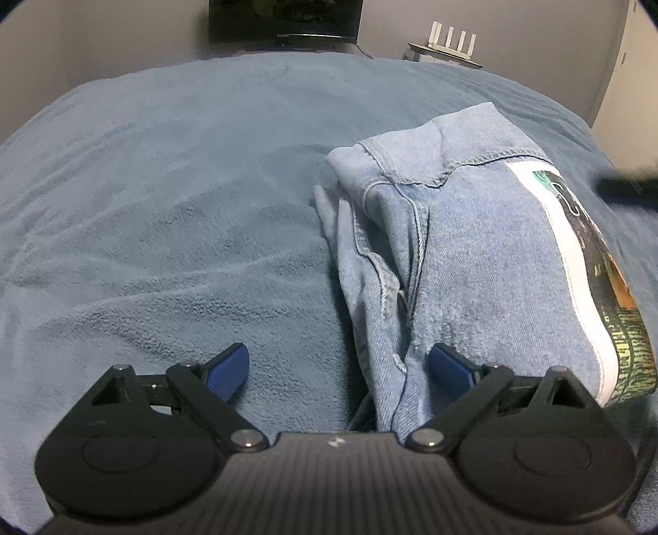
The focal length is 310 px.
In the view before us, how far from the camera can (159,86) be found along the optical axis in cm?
50.9

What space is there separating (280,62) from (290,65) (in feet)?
0.127

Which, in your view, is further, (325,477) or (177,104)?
(177,104)

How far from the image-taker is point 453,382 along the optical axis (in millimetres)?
111

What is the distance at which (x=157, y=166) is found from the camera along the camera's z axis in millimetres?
312

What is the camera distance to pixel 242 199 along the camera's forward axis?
27.3 cm

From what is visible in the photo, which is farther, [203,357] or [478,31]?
[478,31]

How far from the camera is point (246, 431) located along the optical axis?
2.41 inches

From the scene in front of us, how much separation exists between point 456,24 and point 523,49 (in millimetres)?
556

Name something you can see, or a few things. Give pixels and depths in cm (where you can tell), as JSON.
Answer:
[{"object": "blue blanket", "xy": [164, 205], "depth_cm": 26.6}, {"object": "light-blue garment", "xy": [472, 255]}, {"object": "dark screen", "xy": [284, 20], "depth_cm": 119.1}, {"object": "white router", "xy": [450, 50], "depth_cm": 140.5}]

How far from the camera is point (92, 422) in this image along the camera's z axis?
4.9 centimetres

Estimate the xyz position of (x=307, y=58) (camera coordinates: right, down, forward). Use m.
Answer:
(-0.061, -0.588, 0.688)

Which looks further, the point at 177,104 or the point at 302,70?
the point at 302,70

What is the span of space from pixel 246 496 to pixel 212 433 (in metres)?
0.024

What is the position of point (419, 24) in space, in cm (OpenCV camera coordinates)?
(53.5, -146.3, 130.0)

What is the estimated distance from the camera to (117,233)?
0.240m

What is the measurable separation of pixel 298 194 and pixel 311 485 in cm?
27.2

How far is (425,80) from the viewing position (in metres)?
0.707
